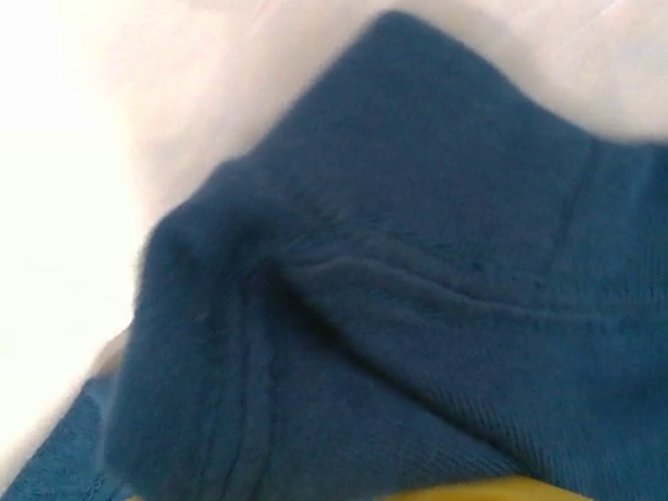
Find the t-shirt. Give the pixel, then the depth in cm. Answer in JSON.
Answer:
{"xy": [366, 337], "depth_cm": 7.0}

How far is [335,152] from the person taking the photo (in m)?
0.065

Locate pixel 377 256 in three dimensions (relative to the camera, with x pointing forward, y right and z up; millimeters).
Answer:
(68, 5, -1)

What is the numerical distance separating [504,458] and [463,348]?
0.052 ft

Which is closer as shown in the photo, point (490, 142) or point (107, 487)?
point (490, 142)

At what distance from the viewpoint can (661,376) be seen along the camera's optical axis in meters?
0.077

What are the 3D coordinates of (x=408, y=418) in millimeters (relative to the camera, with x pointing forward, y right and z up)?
(70, 10, -21)

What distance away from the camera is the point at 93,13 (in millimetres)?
62

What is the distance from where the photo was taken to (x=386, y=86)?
2.52 inches

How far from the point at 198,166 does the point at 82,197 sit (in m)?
0.016

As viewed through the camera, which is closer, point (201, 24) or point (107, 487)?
point (201, 24)

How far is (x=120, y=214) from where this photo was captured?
72 mm

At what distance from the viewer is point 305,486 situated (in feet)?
0.229

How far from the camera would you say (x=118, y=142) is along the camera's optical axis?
2.69 inches

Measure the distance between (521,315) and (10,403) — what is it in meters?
0.076

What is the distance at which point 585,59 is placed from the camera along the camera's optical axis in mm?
66

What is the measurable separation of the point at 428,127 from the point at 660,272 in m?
0.036
